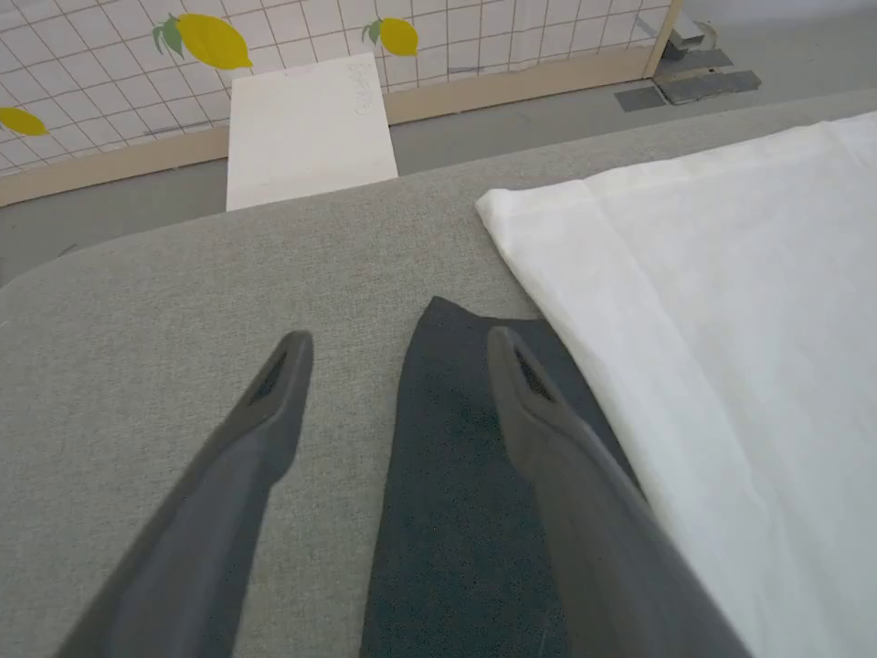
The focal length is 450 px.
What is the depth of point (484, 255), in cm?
23.6
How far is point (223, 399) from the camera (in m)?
0.219
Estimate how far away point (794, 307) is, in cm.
19.5
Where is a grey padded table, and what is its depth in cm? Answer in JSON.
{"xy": [148, 347], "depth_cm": 24.2}
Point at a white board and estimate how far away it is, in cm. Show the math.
Location: (307, 128)
Endpoints: (229, 145), (386, 114)
Size in the image = √((386 - 229)² + (145 - 114)²) = 160 px
Actual size ≈ 22.0 cm
Depth = focal length · actual size / size in the image = 450 · 22.0 / 160 = 61.9 cm
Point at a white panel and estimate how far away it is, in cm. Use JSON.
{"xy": [787, 366], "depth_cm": 18.3}
